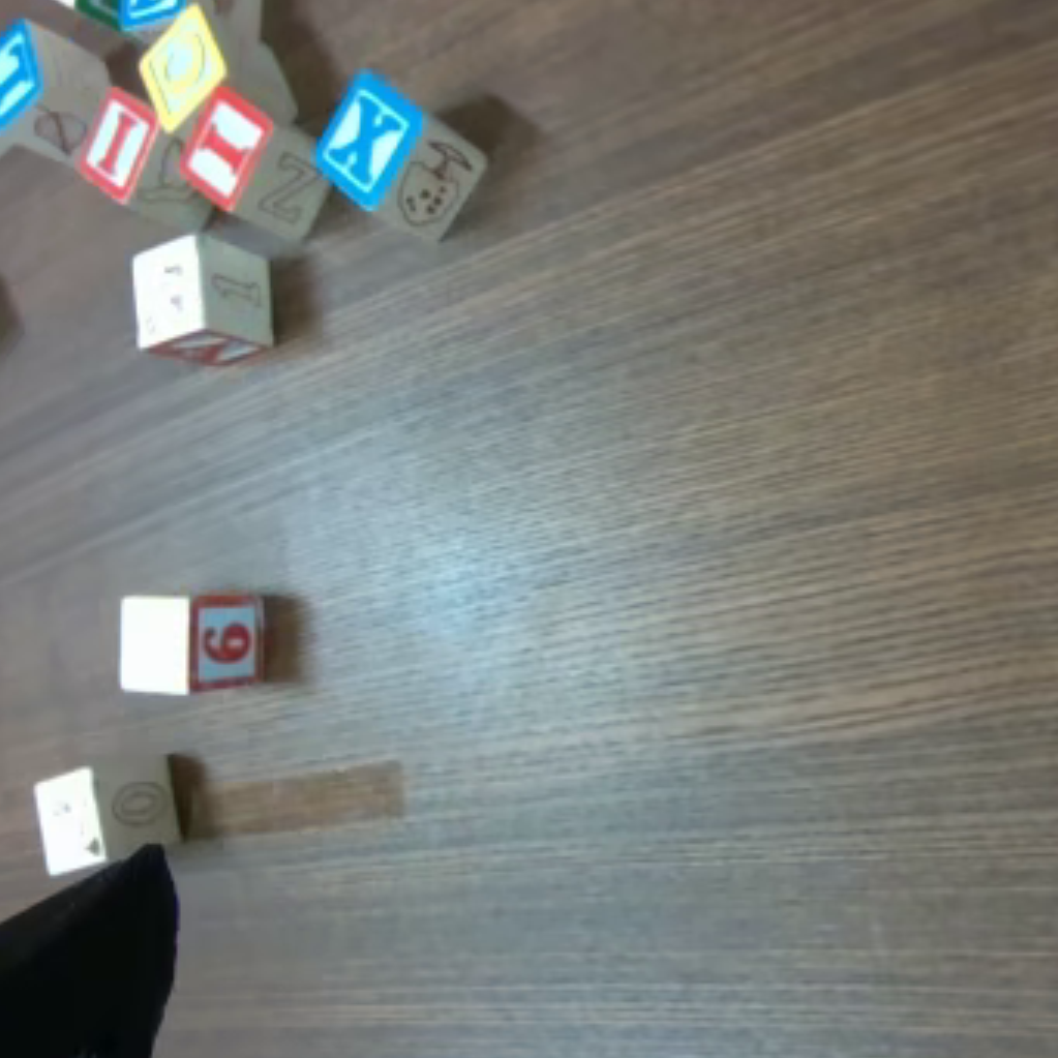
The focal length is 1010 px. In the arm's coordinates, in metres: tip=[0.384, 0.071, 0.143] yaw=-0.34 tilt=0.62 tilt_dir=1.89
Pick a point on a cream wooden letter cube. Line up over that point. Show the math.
Cream wooden letter cube: pixel (107, 814)
Where the gripper would land: (926, 727)
Offset right in the image ≈ -0.250 m
Offset up in the image ≈ -0.041 m
Image right, in the arm's axes = (cos(yaw), sin(yaw)) = (cos(-0.34), sin(-0.34)) = (0.943, -0.333)
Image up, in the arm's axes = (-sin(yaw), cos(yaw)) = (0.333, 0.943)
Move = offset right · image right + offset up · image up = -0.250 · (0.943, -0.333) + (-0.041) · (0.333, 0.943) = (-0.249, 0.045) m
Target = tip + move = (0.384, 0.071) + (-0.249, 0.045) = (0.135, 0.116) m
Length of the move = √((-0.249)² + 0.045²) = 0.253 m
Lined up to begin with (within 0.02 m)? 0.253 ≥ 0.02, so no
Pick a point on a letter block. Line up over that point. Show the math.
Letter block: pixel (190, 637)
Where the gripper would land: (926, 727)
Offset right in the image ≈ -0.212 m
Offset up in the image ≈ 0.016 m
Image right, in the arm's axes = (cos(yaw), sin(yaw)) = (cos(-0.34), sin(-0.34)) = (0.943, -0.333)
Image up, in the arm's axes = (-sin(yaw), cos(yaw)) = (0.333, 0.943)
Move = offset right · image right + offset up · image up = -0.212 · (0.943, -0.333) + 0.016 · (0.333, 0.943) = (-0.195, 0.086) m
Target = tip + move = (0.384, 0.071) + (-0.195, 0.086) = (0.189, 0.157) m
Length of the move = √((-0.195)² + 0.086²) = 0.213 m
Lined up to begin with (within 0.02 m)? 0.213 ≥ 0.02, so no
